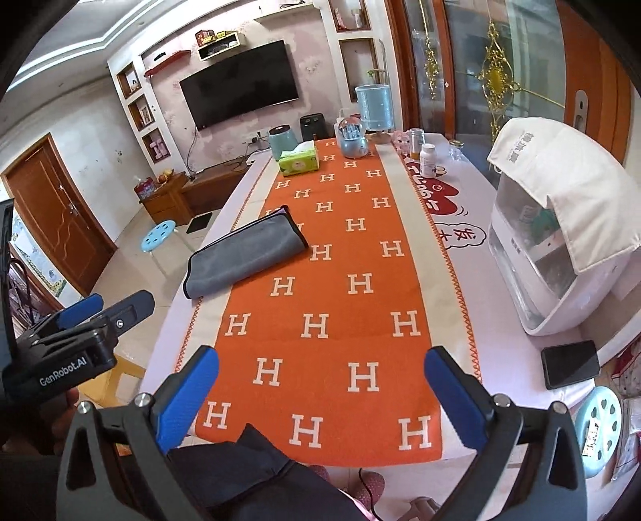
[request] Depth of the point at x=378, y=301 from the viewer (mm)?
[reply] 414 millimeters.
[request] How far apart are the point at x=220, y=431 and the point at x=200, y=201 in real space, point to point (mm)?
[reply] 2552 millimeters.
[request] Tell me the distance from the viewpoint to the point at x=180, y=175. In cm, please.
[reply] 219.9 centimeters.
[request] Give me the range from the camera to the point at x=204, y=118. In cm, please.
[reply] 190.3 centimeters.
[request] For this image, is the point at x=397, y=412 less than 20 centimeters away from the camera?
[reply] No.
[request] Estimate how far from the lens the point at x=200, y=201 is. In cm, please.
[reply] 233.2 centimeters.
